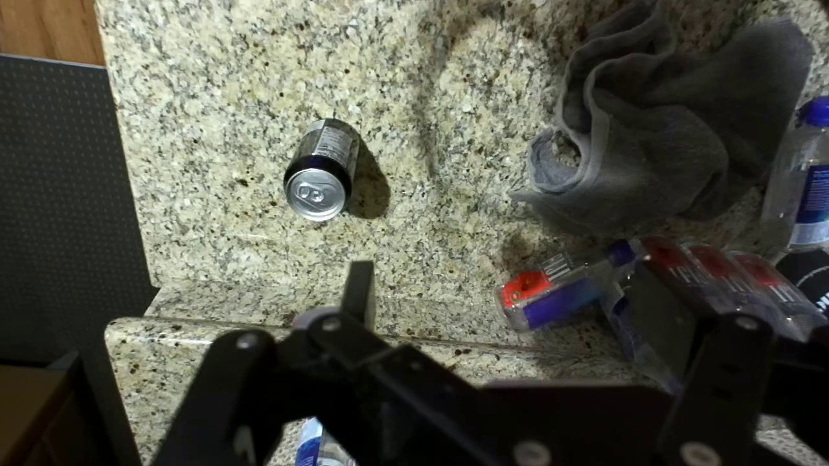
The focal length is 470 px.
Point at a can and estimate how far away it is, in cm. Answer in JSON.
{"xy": [318, 180], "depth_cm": 42.8}
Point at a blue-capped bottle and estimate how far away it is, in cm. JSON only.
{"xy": [795, 208], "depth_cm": 53.8}
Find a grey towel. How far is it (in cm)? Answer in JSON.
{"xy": [675, 118], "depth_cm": 46.9}
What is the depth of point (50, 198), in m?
1.475
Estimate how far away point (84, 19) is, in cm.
120.6
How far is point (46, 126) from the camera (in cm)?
134.9
